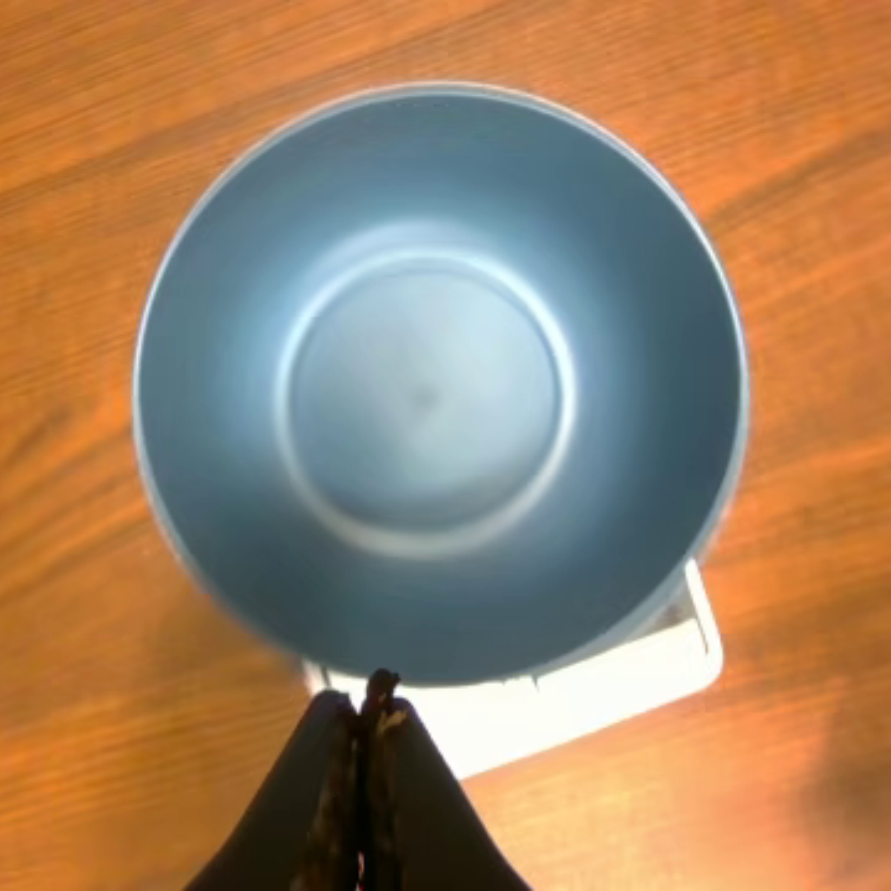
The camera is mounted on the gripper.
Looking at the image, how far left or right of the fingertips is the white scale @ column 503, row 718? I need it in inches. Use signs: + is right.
2.0
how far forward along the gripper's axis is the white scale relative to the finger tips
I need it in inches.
6.4
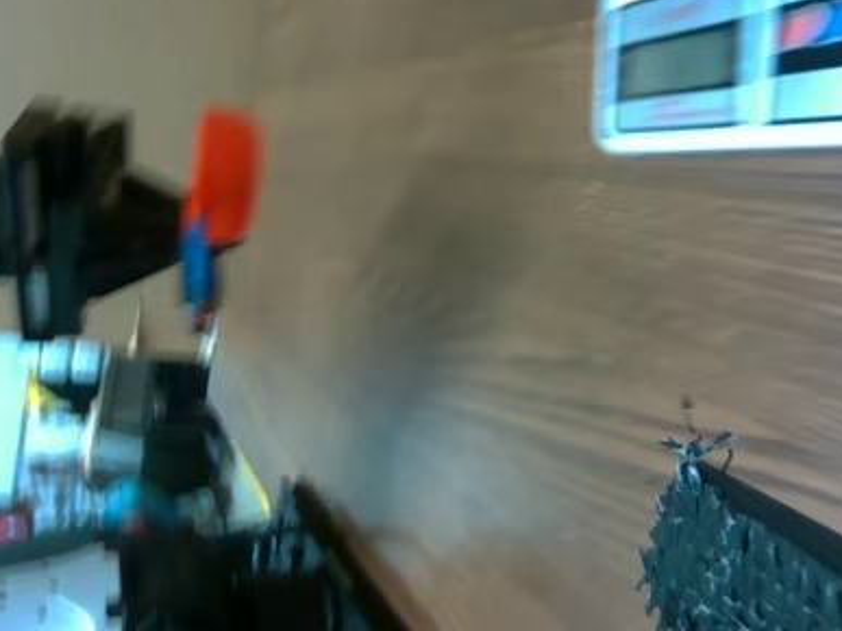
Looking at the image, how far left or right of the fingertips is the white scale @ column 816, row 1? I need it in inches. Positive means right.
6.2
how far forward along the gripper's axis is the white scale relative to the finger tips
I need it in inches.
6.5
